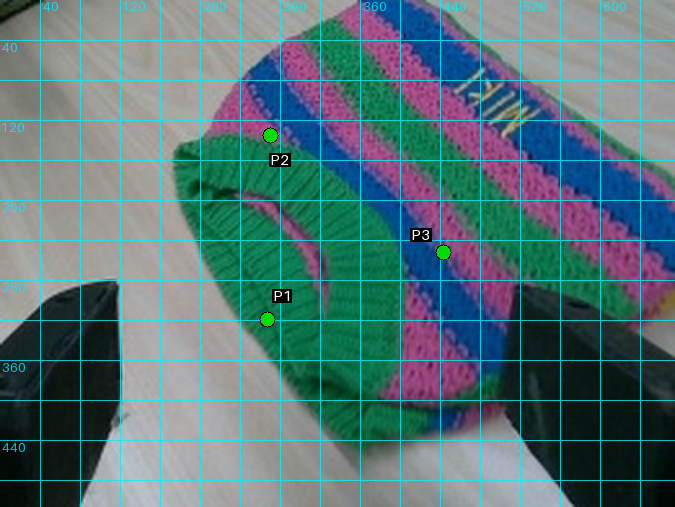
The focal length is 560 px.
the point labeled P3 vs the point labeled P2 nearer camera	The point labeled P3.
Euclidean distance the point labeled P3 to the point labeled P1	61 mm.
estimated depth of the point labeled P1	191 mm.
